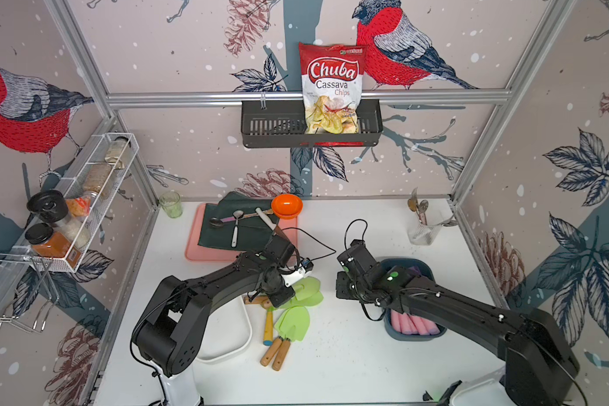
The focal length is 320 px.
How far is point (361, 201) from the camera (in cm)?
125.6
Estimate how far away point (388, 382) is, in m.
0.826
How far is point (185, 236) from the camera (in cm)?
112.8
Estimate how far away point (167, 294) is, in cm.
50.3
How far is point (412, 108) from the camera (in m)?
1.018
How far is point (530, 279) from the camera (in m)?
0.906
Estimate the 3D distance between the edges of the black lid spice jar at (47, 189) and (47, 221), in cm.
7.0
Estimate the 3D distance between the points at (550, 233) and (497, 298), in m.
0.281
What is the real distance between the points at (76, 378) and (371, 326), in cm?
80.5
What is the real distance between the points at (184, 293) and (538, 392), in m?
0.528
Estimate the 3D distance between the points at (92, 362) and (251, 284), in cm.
60.8
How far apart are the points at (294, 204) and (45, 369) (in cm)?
82.4
